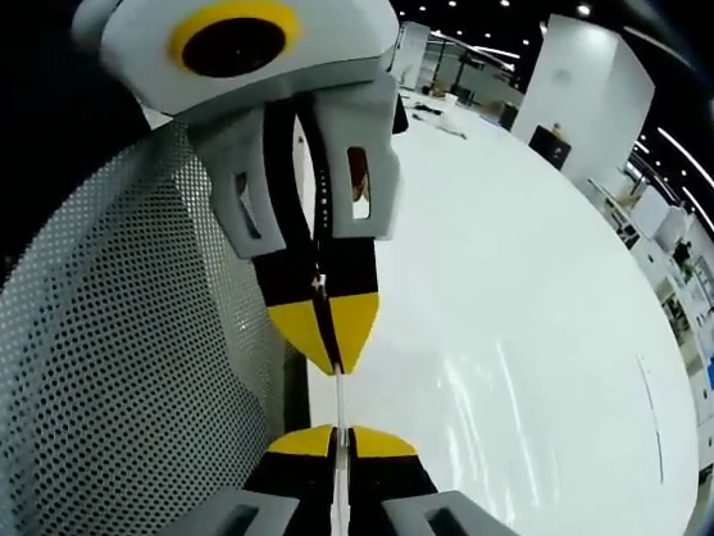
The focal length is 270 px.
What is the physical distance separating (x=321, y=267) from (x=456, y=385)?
168mm

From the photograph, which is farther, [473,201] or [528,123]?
[528,123]

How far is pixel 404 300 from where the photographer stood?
0.829 ft

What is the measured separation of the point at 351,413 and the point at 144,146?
22.2 centimetres

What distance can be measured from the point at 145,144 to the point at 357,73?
0.129 meters

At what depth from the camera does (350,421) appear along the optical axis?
0.168 metres

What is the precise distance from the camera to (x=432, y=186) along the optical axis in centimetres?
43.7

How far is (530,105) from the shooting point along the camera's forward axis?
6.381 feet

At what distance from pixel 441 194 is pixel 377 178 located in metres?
0.370

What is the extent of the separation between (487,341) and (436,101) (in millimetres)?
1461

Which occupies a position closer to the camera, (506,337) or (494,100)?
(506,337)

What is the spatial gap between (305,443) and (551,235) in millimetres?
576

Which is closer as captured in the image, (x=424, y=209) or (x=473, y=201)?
(x=424, y=209)

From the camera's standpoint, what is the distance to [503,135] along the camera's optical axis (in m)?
1.142

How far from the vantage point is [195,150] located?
0.285 feet

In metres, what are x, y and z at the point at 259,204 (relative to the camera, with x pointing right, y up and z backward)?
(-0.037, 0.025, -0.097)

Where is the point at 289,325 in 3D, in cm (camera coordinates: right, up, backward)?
(-2.9, -2.4, -11.1)

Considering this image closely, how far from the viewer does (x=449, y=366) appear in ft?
0.699

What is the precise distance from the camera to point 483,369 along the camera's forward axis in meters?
0.216

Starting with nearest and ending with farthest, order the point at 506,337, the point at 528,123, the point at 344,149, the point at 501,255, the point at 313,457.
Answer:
the point at 313,457
the point at 344,149
the point at 506,337
the point at 501,255
the point at 528,123

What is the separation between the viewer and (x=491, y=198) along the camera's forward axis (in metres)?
0.476

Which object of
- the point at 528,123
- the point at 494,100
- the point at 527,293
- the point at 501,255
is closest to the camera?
the point at 527,293

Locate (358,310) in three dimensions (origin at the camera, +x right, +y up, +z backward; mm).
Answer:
(1, -17, -109)
